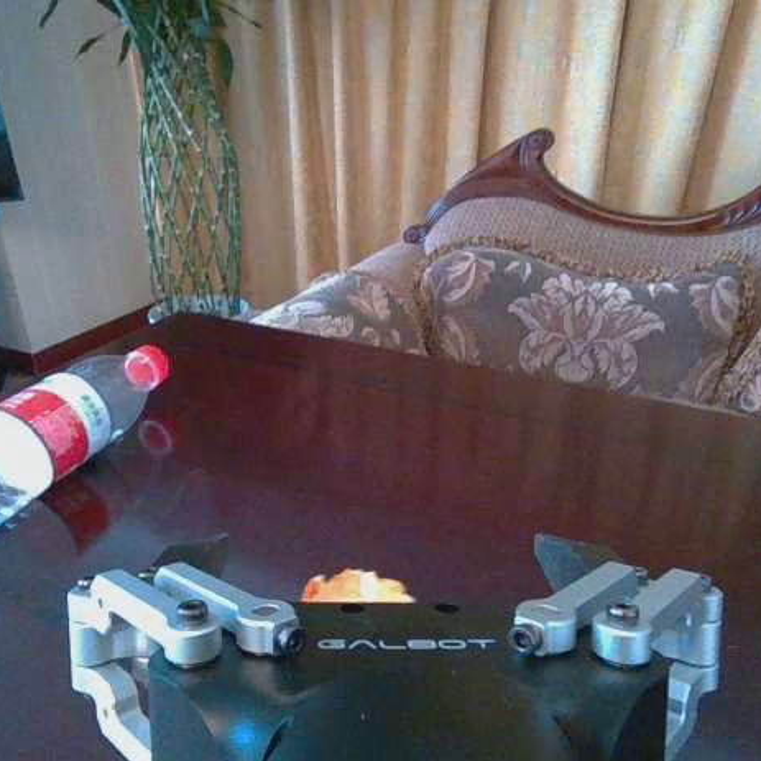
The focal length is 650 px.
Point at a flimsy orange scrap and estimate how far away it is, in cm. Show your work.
Position in the image: (354, 587)
Edge pixels: (304, 586), (405, 586)
Span in the image = 405 - 304 = 101 px
Real span ≈ 5.1 cm
Depth = focal length * real span / span in the image = 650 * 5.1 / 101 = 32.8 cm
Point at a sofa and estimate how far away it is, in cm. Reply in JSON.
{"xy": [623, 311], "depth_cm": 137.3}
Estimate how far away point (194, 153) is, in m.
1.905
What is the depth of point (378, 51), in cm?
217.6
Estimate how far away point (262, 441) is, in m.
0.468
